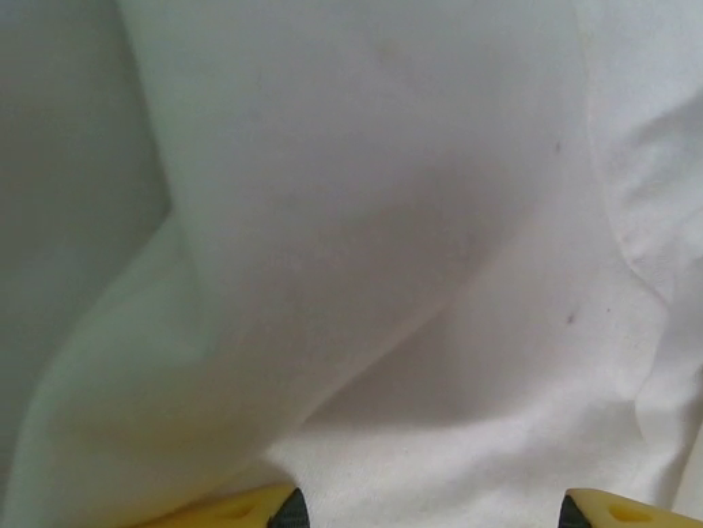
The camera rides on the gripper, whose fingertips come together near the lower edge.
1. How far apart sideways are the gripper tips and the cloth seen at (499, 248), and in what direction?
Right 0.013 meters
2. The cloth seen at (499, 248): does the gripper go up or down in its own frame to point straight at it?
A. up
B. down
A.
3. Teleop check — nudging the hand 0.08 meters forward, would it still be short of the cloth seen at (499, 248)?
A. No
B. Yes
A.
